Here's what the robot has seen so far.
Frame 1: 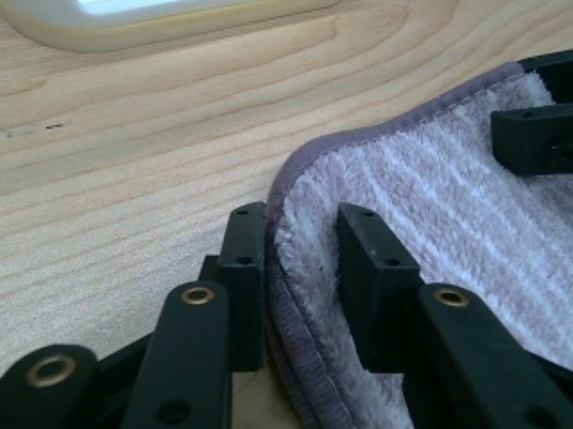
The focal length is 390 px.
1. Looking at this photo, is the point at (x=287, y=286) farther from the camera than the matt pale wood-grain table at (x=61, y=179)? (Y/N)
N
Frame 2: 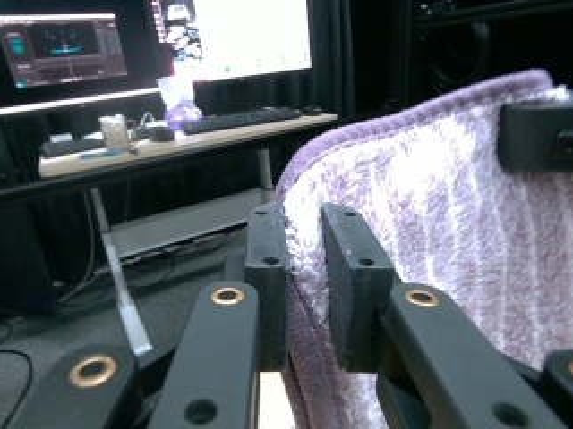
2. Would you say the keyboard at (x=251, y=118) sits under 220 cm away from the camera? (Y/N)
Y
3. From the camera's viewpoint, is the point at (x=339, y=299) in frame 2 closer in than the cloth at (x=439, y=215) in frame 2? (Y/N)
Y
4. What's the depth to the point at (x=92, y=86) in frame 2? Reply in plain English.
The estimated depth of the point at (x=92, y=86) in frame 2 from the camera is 136.7 cm.
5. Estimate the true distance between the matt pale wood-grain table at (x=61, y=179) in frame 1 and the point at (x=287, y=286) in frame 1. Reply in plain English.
The point at (x=287, y=286) in frame 1 lies at a distance from the matt pale wood-grain table at (x=61, y=179) in frame 1 of about 7.8 cm.
